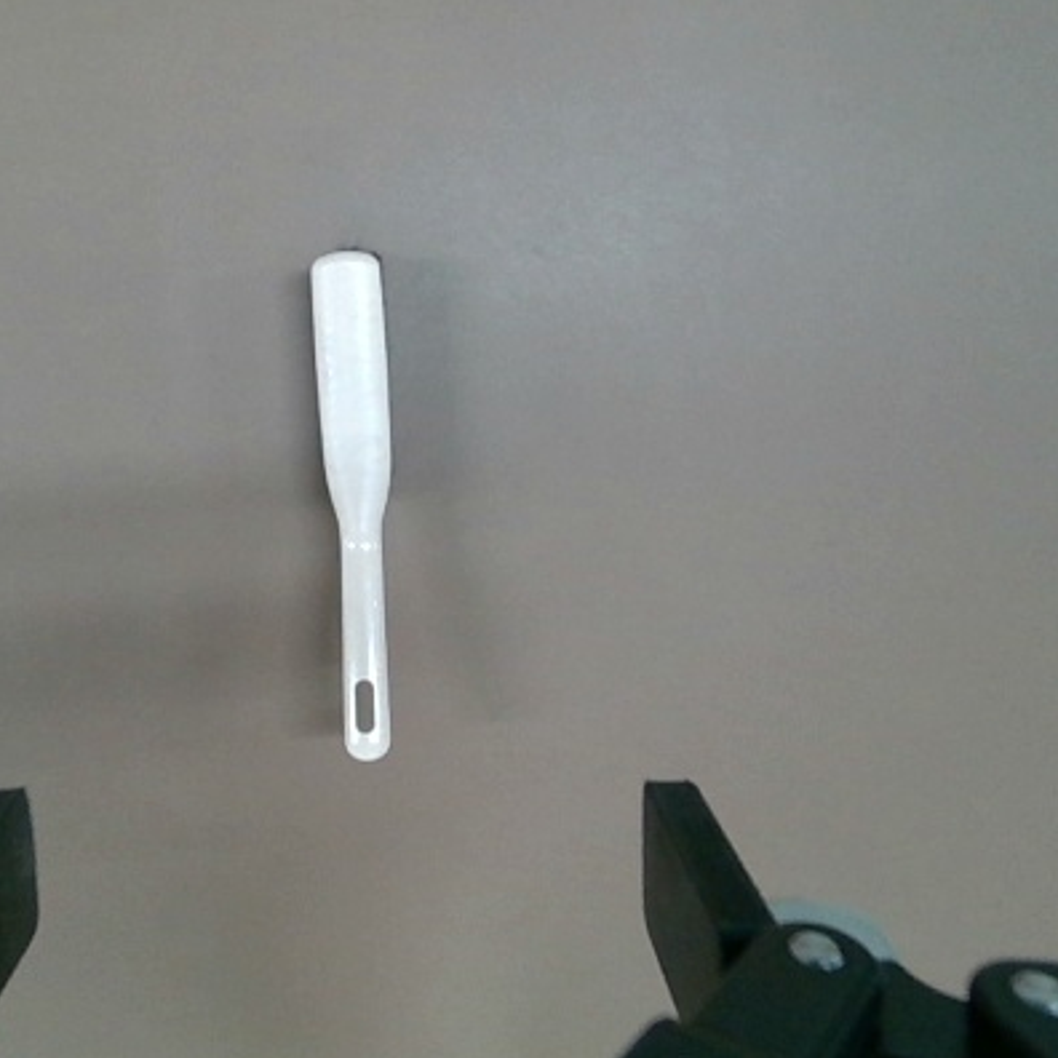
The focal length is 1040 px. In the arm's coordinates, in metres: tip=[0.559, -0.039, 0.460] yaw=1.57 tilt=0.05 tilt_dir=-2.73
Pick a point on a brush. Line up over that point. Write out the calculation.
Brush: at (356, 500)
Where the gripper would land: (396, 469)
Gap right in the image ~ -0.021 m
Gap up in the image ~ -0.011 m
Image right, in the arm's axes = (cos(yaw), sin(yaw)) = (cos(1.57), sin(1.57)) = (0.001, 1.000)
Image up, in the arm's axes = (-sin(yaw), cos(yaw)) = (-1.000, 0.001)
Move = gap right * image right + gap up * image up = -0.021 * (0.001, 1.000) + (-0.011) * (-1.000, 0.001) = (0.011, -0.021) m
New position = tip + move = (0.559, -0.039) + (0.011, -0.021) = (0.570, -0.060) m
Length of the move = sqrt(0.011**2 + (-0.021)**2) = 0.024 m
Lined up already (within 0.02 m)? 0.024 >= 0.02, so no
